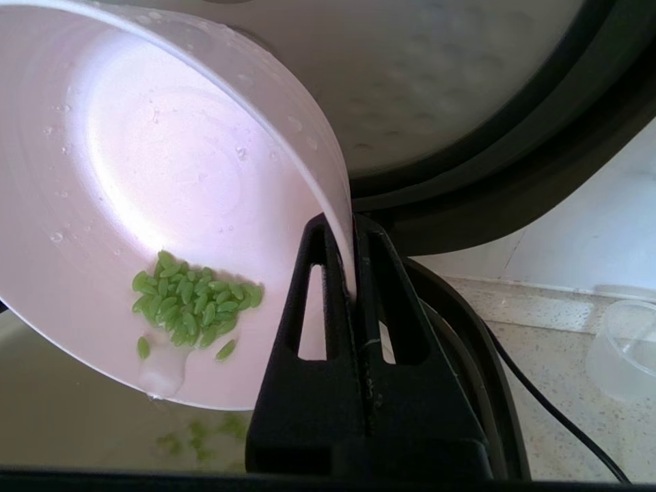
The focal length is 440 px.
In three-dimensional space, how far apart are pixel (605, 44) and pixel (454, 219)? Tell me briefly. I get 9.0 cm.
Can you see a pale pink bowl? yep
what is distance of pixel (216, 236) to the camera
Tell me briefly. 19.7 cm from the camera.
